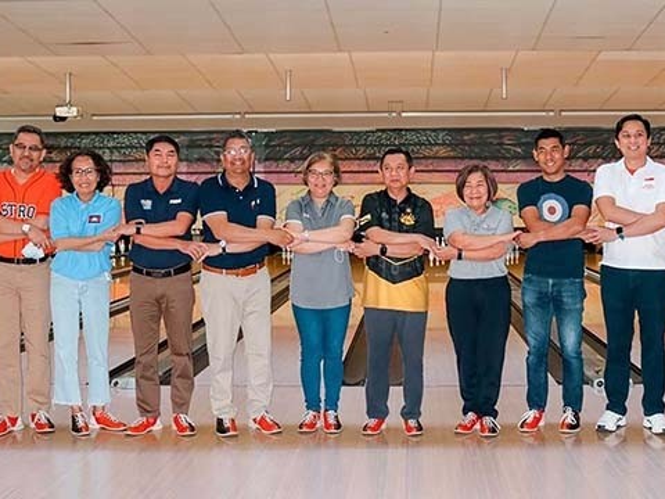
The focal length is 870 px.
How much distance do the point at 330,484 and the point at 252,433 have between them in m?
0.78

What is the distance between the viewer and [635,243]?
3.66m

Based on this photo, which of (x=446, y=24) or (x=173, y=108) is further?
(x=173, y=108)

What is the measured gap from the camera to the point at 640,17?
6.42 metres

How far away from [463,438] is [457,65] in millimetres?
6045

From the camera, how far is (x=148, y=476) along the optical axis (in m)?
3.20

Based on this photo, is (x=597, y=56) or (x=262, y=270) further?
(x=597, y=56)

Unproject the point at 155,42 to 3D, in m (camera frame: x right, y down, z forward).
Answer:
(-1.47, -1.72, 7.26)

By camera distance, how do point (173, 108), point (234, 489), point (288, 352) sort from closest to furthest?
point (234, 489)
point (288, 352)
point (173, 108)

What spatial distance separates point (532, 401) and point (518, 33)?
13.1 feet

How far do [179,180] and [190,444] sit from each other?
1.14 meters

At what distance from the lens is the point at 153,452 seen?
3511mm

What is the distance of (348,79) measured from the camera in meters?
9.74

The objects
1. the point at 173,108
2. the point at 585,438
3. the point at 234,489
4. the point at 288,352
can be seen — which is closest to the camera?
the point at 234,489

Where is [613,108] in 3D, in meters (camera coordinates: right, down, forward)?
(3.92, -1.97, 12.11)

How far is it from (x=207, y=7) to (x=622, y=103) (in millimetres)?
7234

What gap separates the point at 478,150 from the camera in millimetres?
15546

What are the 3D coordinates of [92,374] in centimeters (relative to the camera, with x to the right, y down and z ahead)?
(-106, 55, 383)

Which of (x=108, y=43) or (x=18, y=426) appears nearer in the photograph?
(x=18, y=426)

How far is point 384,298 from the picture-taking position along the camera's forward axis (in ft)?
12.2

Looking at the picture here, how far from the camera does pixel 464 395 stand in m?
3.81

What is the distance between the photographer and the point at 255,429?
383 centimetres

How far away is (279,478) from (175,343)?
0.92 meters
